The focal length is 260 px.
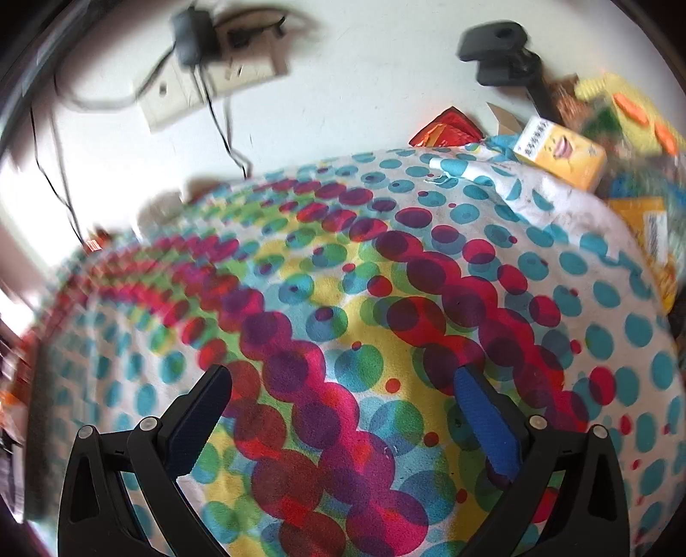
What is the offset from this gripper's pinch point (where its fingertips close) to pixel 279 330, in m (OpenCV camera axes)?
(-0.038, -0.013, 0.021)

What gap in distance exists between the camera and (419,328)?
0.437 feet

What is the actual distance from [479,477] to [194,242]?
0.289 m

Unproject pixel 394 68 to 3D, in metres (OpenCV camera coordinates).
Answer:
(0.057, -0.239, 0.205)

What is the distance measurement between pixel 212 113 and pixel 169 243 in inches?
6.26

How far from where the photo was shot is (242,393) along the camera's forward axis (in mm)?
129

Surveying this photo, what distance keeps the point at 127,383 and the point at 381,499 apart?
189mm

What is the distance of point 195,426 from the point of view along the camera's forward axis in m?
0.071

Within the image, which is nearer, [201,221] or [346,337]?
[346,337]

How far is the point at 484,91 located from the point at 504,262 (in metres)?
0.241

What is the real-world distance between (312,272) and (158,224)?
247mm

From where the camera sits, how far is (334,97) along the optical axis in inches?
9.16

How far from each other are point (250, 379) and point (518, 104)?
0.410m

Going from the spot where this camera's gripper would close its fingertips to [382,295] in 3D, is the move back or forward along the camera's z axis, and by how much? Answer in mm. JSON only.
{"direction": "forward", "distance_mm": 21}

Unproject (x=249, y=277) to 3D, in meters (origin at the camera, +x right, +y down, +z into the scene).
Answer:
(-0.068, -0.010, 0.184)

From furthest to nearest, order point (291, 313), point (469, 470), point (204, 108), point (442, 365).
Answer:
point (204, 108) > point (291, 313) > point (442, 365) > point (469, 470)

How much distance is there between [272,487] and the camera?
0.311ft

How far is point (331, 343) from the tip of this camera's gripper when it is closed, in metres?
0.014

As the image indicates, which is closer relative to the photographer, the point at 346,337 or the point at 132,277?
the point at 346,337

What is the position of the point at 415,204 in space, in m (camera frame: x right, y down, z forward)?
(0.060, -0.071, 0.203)

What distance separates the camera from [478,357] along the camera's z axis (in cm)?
11.6

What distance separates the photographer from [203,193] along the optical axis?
30.6 centimetres

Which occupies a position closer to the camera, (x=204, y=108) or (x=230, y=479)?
(x=230, y=479)

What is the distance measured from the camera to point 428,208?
19.7 cm

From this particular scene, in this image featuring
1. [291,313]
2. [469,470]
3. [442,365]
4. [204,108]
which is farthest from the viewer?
[204,108]

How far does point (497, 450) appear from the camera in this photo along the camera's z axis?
6.1cm

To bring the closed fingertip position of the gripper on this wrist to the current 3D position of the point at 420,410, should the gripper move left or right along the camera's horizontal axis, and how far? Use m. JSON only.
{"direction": "right", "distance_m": 0.033}
